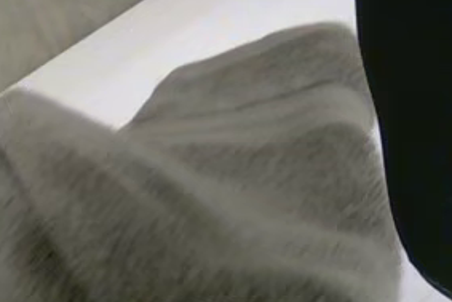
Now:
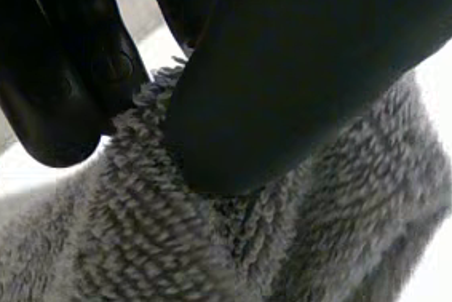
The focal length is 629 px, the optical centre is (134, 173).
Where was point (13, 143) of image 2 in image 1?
[100, 26]
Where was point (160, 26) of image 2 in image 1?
out of view
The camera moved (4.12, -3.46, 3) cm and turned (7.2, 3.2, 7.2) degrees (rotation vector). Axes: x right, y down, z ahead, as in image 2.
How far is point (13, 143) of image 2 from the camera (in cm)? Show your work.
Match in image 1: (100, 26)
Lens distortion: small
Corrected for the turn = (100, 26) rotated by (-7.2, -3.2, -7.2) degrees = (53, 114)
Disparity in x = 53 - 13 = 40 px
Pixels from centre = 53 - 134 = -81 px
Depth = (focal length × move right - pixels from centre × move ahead) / disparity = (629 × 4.12 - (-81) × 3) / 40 = (2591.48 - (-243)) / 40 = 2834.48 / 40 = 70.9 cm
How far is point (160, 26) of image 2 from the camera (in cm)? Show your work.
Match in image 1: out of view, so can't triangulate
Estimated depth ≈ 80.6 cm
